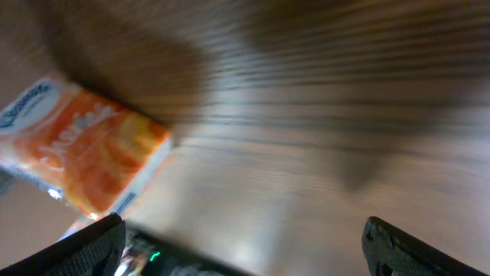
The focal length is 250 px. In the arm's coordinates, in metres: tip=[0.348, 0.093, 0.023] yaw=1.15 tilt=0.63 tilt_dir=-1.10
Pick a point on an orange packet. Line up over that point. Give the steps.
Orange packet: at (87, 148)
Spot straight below the gripper: (271, 164)
Gap right in the picture ≈ -0.079 m
Gap up in the picture ≈ 0.005 m
Picture right, in the arm's axes = (cos(yaw), sin(yaw)) = (cos(1.15), sin(1.15)) = (0.408, 0.913)
Picture up, in the arm's axes = (-sin(yaw), cos(yaw)) = (-0.913, 0.408)
Move = gap right × picture right + gap up × picture up = -0.079 × (0.408, 0.913) + 0.005 × (-0.913, 0.408) = (-0.037, -0.070) m
New position = tip + move = (0.348, 0.093) + (-0.037, -0.070) = (0.311, 0.023) m
Distance to move = √((-0.037)² + (-0.070)²) = 0.079 m
Lined up before the move (within 0.02 m)? 0.079 ≥ 0.02, so no
